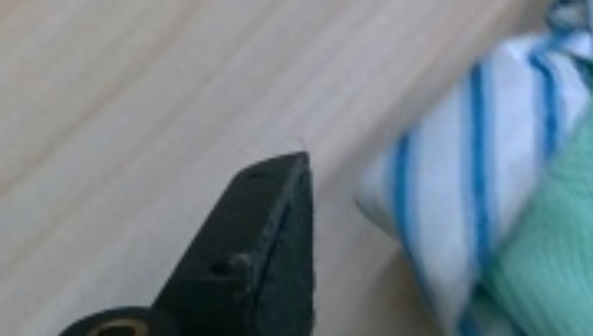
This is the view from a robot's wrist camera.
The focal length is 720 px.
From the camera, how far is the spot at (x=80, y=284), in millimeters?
roughly 157mm
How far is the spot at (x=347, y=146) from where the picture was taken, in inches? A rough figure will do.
roughly 7in
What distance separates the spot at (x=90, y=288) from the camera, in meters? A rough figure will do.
roughly 0.16m
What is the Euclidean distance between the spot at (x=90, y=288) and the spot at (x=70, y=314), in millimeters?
roughly 6mm
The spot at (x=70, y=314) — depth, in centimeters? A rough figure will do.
roughly 15cm
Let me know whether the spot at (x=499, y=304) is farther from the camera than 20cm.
no
